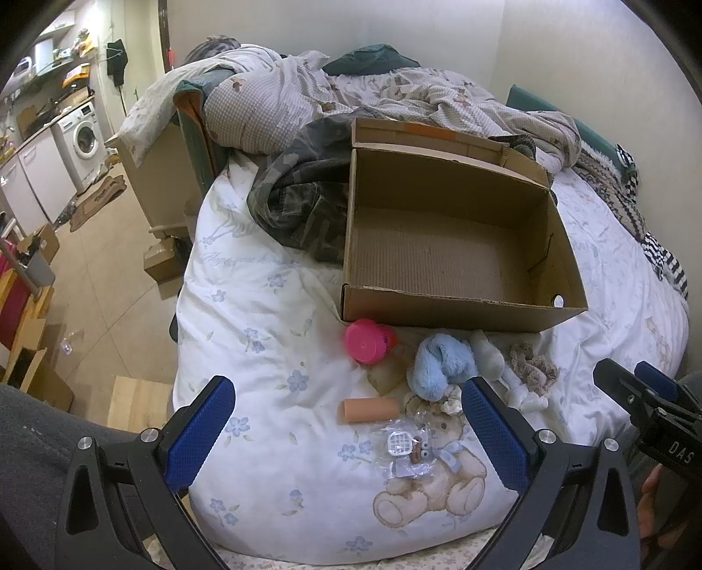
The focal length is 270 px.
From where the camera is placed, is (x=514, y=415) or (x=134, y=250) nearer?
(x=514, y=415)

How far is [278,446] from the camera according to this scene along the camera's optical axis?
0.212 m

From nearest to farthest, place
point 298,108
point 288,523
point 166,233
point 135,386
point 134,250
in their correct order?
point 288,523, point 298,108, point 135,386, point 166,233, point 134,250

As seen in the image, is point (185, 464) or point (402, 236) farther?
point (402, 236)

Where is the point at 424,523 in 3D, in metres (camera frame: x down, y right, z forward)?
(0.204, 0.070, 0.174)

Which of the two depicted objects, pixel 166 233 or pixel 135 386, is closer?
pixel 135 386

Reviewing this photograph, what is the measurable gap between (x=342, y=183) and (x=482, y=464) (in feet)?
1.342

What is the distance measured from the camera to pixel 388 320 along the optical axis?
0.278 meters

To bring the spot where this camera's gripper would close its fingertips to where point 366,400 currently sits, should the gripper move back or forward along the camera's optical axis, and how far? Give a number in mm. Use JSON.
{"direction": "forward", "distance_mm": 108}

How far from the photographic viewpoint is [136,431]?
44.5 centimetres

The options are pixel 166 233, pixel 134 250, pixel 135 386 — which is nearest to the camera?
pixel 135 386

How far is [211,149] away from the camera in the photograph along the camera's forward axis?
46.1cm

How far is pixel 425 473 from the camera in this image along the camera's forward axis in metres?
0.203

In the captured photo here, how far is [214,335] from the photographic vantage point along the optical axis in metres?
0.271

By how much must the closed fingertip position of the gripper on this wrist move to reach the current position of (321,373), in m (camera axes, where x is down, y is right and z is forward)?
(0.039, -0.025, 0.127)

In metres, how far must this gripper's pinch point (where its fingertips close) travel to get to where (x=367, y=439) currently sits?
0.133

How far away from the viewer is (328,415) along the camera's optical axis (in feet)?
0.771

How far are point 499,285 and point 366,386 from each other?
23.2 cm

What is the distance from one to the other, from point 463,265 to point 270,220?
26.3cm

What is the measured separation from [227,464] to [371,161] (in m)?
0.358

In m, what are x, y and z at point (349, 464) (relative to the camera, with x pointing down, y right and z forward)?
(0.147, 0.002, 0.206)

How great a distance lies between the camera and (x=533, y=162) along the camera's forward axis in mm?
317

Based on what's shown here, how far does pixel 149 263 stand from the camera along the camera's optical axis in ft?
2.613

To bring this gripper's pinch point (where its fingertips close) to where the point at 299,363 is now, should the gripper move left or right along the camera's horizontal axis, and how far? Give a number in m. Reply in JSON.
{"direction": "left", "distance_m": 0.048}

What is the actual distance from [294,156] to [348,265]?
0.248m

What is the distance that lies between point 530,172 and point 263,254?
42.9 centimetres

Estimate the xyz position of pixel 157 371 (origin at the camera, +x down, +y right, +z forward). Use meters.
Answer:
(0.240, -0.624, 0.701)
